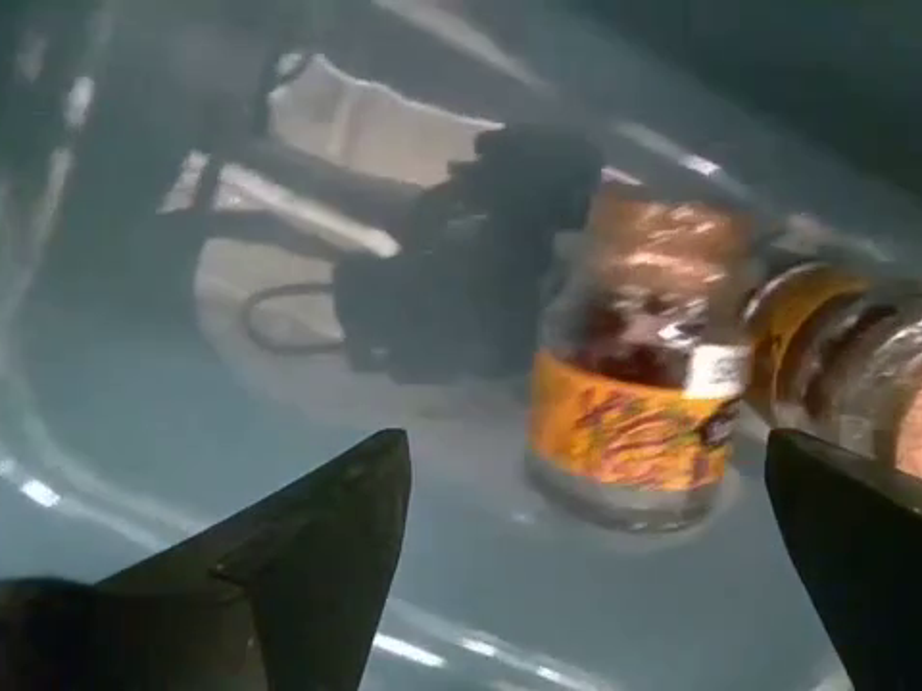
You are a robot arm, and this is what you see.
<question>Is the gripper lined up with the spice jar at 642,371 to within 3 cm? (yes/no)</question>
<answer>Yes</answer>
